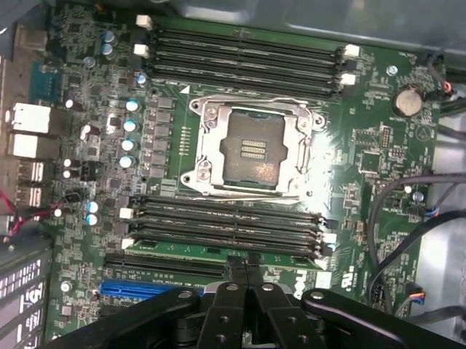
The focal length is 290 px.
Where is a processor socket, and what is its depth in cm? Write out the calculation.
Pixel: (255, 141)
Edges: (197, 145), (309, 150)
Apparent span = √((309 - 197)² + (150 - 145)²) = 112 px
True span ≈ 8.5 cm
Depth = focal length · true span / apparent span = 290 · 8.5 / 112 = 22.0 cm
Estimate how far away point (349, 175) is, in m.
0.224
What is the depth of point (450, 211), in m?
0.223
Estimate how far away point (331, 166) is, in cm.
22.3
